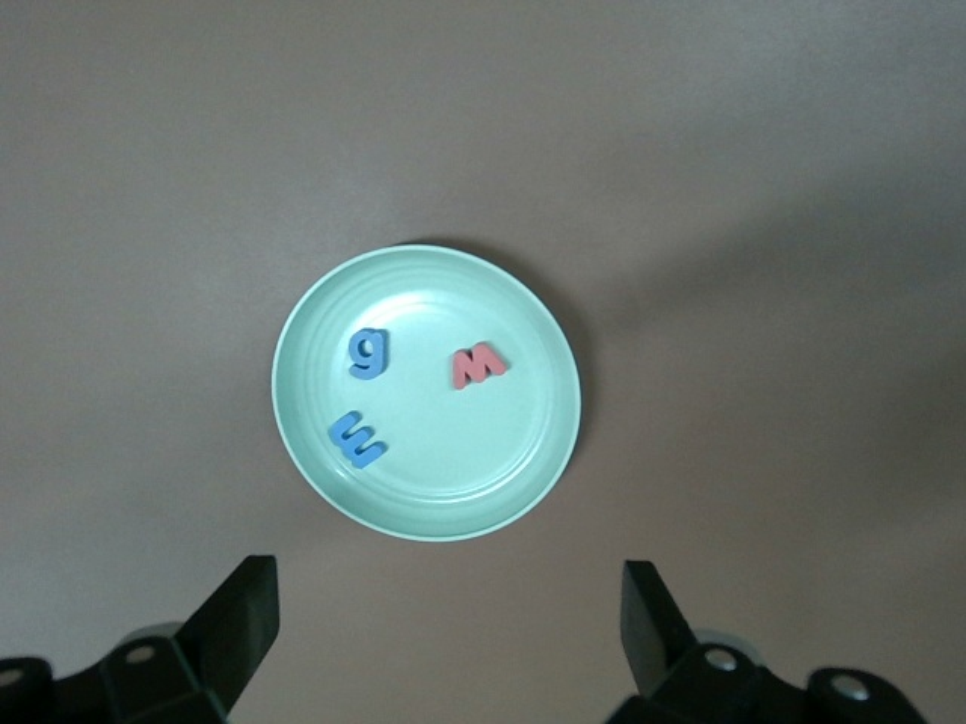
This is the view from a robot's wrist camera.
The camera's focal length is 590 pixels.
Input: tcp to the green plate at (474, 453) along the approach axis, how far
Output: About 23.8 centimeters.
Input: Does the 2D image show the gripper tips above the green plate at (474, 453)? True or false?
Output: False.
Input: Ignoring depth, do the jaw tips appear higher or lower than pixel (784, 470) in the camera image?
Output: Lower.
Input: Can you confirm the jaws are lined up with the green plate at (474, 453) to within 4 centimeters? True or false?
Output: True.
